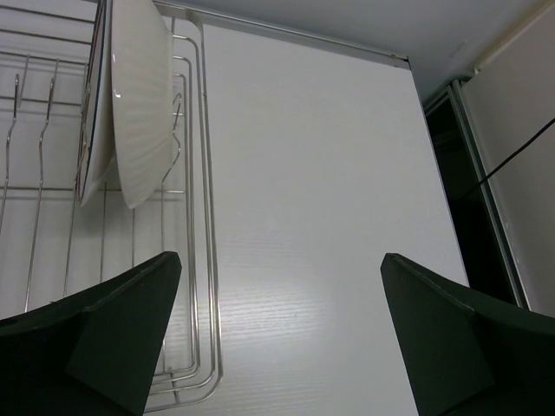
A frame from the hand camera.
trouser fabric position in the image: no trouser fabric in this image
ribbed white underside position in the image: 143,95
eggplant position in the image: not in the image
